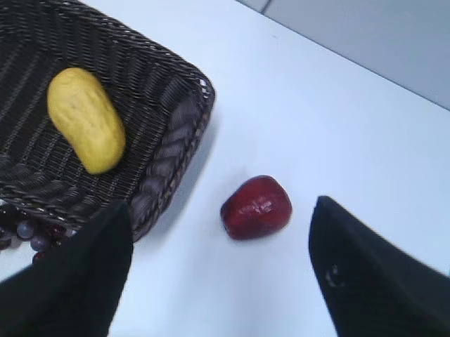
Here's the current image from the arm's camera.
depth reading for the dark red fruit located at (256, 210): 38.0 centimetres.
the dark red fruit located at (256, 210) breadth: 7.7 centimetres.
3D dist the black basket located at (162, 96) to the dark red fruit located at (256, 210): 17.3 centimetres.
